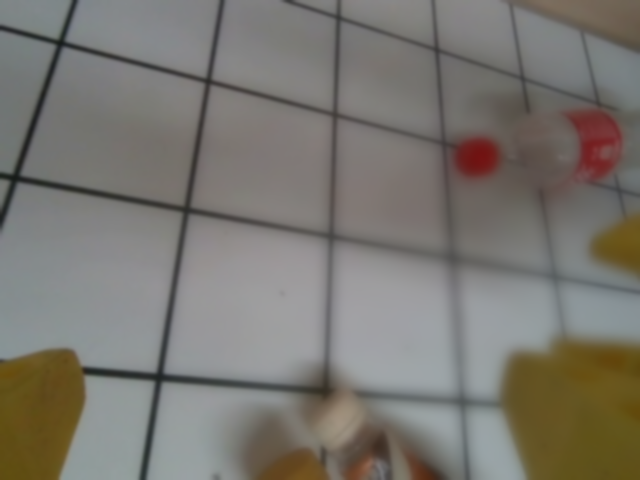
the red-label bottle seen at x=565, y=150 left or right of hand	Right
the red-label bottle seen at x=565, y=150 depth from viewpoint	35.3 cm
